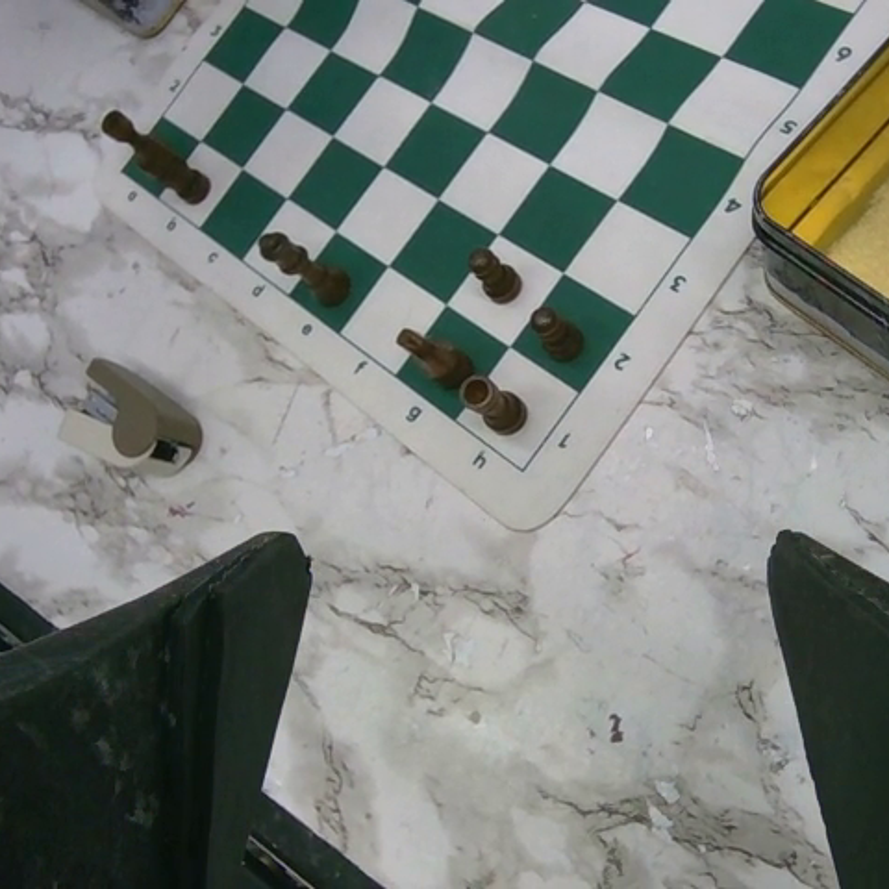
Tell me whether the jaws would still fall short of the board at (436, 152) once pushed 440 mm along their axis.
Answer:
No.
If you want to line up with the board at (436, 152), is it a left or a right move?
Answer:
Looks like left.
